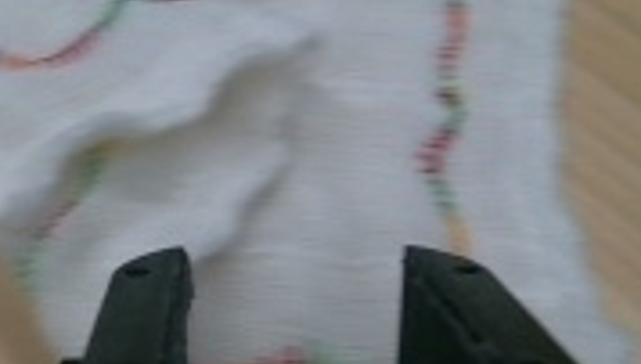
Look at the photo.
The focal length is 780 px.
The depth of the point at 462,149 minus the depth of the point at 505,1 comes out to -2.8 cm.
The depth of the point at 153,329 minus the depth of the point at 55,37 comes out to -9.2 cm.
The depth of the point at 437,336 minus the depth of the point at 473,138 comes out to -9.6 cm.
